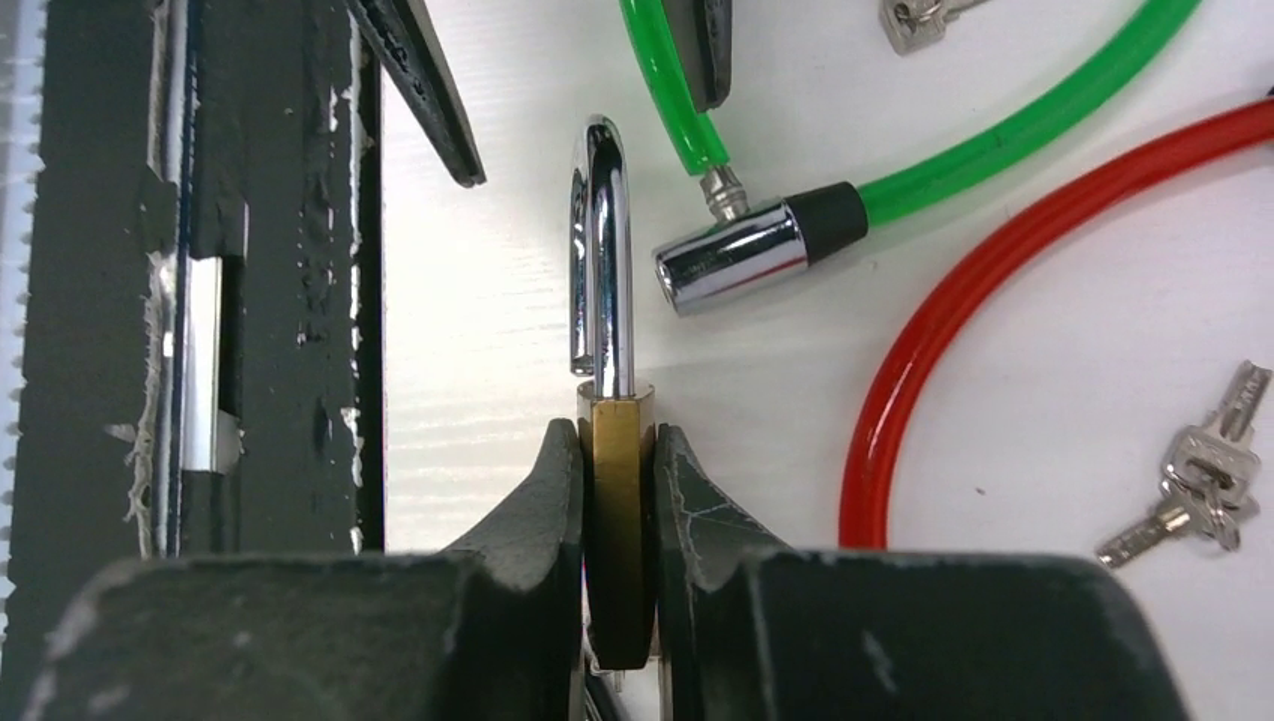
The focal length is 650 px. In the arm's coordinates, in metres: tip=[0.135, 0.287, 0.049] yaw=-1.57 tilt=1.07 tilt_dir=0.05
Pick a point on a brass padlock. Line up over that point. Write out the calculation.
Brass padlock: pixel (616, 398)
Going straight down, the gripper lands at: (640, 444)
Offset right in the picture ≈ 0.001 m
Offset up in the picture ≈ 0.006 m
Picture right, in the arm's axes = (cos(yaw), sin(yaw)) = (cos(-1.57), sin(-1.57)) = (0.001, -1.000)
Picture up, in the arm's axes = (-sin(yaw), cos(yaw)) = (1.000, 0.001)
Move = offset right · picture right + offset up · picture up = 0.001 · (0.001, -1.000) + 0.006 · (1.000, 0.001) = (0.006, -0.001) m
New position = tip + move = (0.135, 0.287) + (0.006, -0.001) = (0.141, 0.286) m
Distance to move = √(0.006² + (-0.001)²) = 0.006 m
Lined up before moving (within 0.02 m)? 0.006 < 0.02, so yes
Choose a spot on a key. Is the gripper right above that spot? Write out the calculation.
Key: pixel (1210, 464)
Going straight down, the gripper lands at: (640, 444)
Offset right in the picture ≈ 0.151 m
Offset up in the picture ≈ -0.006 m
Picture right, in the arm's axes = (cos(yaw), sin(yaw)) = (cos(-1.57), sin(-1.57)) = (0.001, -1.000)
Picture up, in the arm's axes = (-sin(yaw), cos(yaw)) = (1.000, 0.001)
Move = offset right · picture right + offset up · picture up = 0.151 · (0.001, -1.000) + (-0.006) · (1.000, 0.001) = (-0.006, -0.151) m
New position = tip + move = (0.135, 0.287) + (-0.006, -0.151) = (0.129, 0.136) m
Distance to move = √((-0.006)² + (-0.151)²) = 0.151 m
Lined up (within 0.02 m)? 0.151 ≥ 0.02, so no
